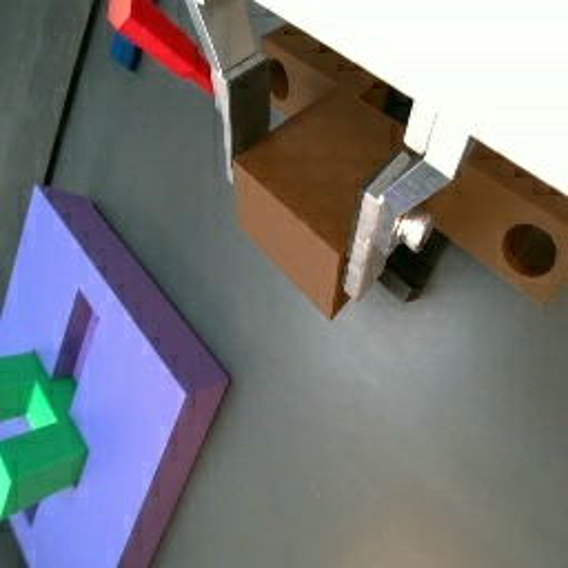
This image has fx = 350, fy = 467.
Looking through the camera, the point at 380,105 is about 0.21 metres away.
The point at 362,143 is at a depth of 0.17 metres.
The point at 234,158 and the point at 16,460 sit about 0.24 metres from each other.
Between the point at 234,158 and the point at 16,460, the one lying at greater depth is the point at 16,460.
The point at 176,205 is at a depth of 0.31 metres.
